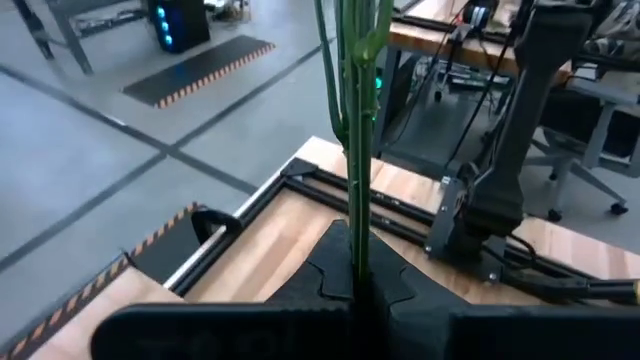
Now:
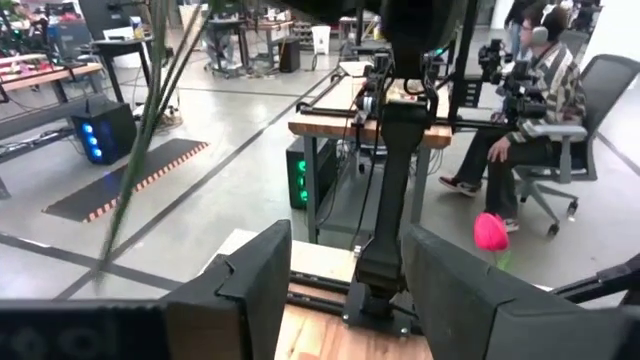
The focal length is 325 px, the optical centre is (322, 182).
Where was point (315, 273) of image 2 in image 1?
[396, 196]
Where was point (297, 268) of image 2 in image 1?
[377, 187]
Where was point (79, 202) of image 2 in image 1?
[151, 87]
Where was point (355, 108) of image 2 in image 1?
[455, 22]
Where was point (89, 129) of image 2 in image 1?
[162, 13]
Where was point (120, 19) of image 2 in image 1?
out of view
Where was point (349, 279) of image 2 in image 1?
[434, 210]
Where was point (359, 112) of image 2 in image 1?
[459, 27]
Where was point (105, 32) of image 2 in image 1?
out of view
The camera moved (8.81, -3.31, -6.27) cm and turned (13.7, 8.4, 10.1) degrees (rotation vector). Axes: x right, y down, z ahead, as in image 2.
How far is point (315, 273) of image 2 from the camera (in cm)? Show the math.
Same point in image 1: (396, 196)
Lens distortion: small
With the camera's turn undone = (396, 196) rotated by (-13.7, -8.4, -10.1) degrees = (357, 265)
Parallax in x = 357 - 315 = 42 px
Pixels from centre = 357 - 322 = 35 px
Depth = (focal length * move right - pixels from centre * move ahead) / parallax = (325 * 8.81 - 35 * (-6.27)) / 42 = (2863.25 - (-219.45)) / 42 = 3082.7 / 42 = 73.4 cm
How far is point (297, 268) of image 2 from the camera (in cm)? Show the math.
Same point in image 1: (377, 187)
Lens distortion: small
With the camera's turn undone = (377, 187) rotated by (-13.7, -8.4, -10.1) degrees = (337, 260)
Parallax in x = 337 - 297 = 40 px
Pixels from centre = 337 - 322 = 15 px
Depth = (focal length * move right - pixels from centre * move ahead) / parallax = (325 * 8.81 - 15 * (-6.27)) / 40 = (2863.25 - (-94.05)) / 40 = 2957.3 / 40 = 73.9 cm
